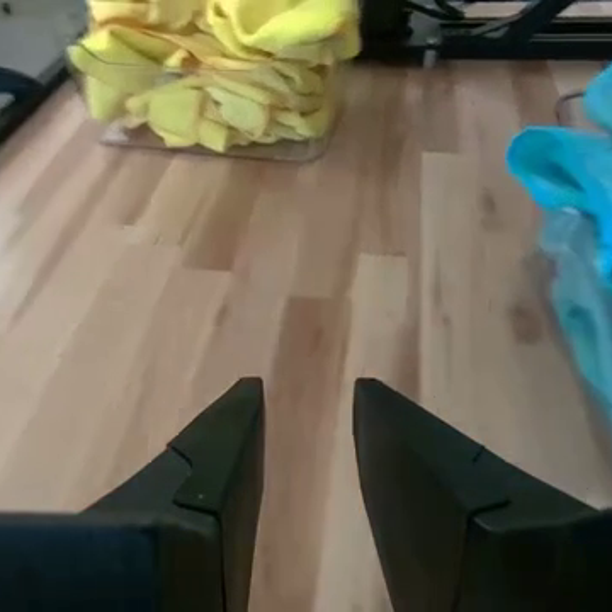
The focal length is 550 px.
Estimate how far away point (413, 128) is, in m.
0.518
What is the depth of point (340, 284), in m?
0.379
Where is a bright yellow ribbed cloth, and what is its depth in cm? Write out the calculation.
Location: (204, 68)
Edges: (85, 75), (332, 75)
Apparent span = 332 − 85 = 247 px
Real span ≈ 21.8 cm
Depth = focal length × real span ÷ apparent span = 550 × 21.8 ÷ 247 = 48.5 cm
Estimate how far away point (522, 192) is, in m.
0.437
